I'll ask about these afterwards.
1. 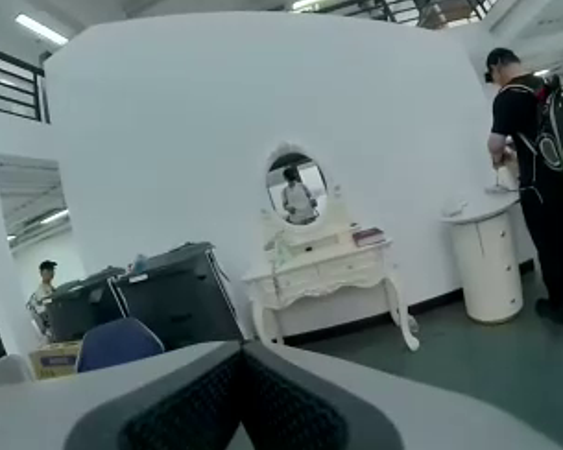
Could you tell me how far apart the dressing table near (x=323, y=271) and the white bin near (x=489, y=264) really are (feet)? 3.5
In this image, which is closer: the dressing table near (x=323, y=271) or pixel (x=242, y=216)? dressing table near (x=323, y=271)
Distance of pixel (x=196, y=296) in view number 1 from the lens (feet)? 4.9
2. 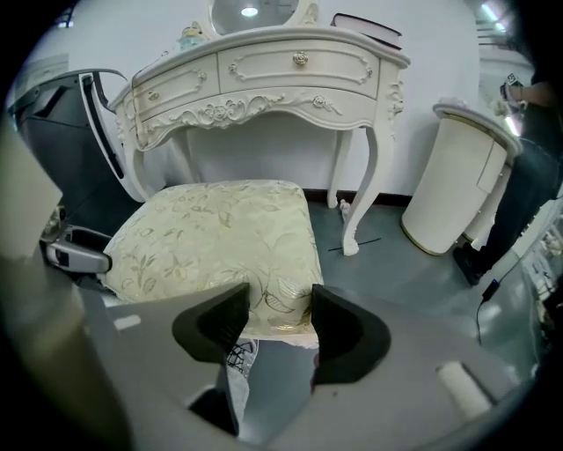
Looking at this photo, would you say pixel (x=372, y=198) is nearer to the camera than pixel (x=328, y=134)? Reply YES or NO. YES.
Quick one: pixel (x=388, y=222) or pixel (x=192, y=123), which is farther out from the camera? pixel (x=388, y=222)
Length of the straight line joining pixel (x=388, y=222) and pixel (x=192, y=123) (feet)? 3.7
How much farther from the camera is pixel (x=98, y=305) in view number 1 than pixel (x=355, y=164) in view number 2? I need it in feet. 3.1
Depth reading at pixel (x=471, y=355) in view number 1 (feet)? 4.8
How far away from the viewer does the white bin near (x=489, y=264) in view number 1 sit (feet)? 5.1
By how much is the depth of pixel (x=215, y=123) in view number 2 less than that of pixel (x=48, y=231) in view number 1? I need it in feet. 12.3
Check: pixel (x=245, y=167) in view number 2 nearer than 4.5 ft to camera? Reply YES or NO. YES.
